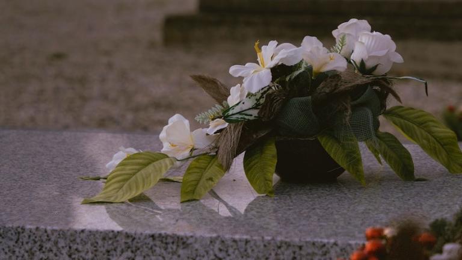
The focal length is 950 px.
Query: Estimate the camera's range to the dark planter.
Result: 5.4 ft
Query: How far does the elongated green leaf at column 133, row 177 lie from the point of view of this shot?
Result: 5.2 ft
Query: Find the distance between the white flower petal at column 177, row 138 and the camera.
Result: 5.5 ft
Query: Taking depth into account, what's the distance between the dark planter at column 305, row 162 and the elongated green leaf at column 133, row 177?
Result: 1.0 ft
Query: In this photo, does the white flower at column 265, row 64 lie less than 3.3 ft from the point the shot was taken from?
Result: nope
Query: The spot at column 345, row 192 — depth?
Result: 5.4 ft
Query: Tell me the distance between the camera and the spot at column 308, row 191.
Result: 5.4 ft
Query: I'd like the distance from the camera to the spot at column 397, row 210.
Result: 5.1 ft
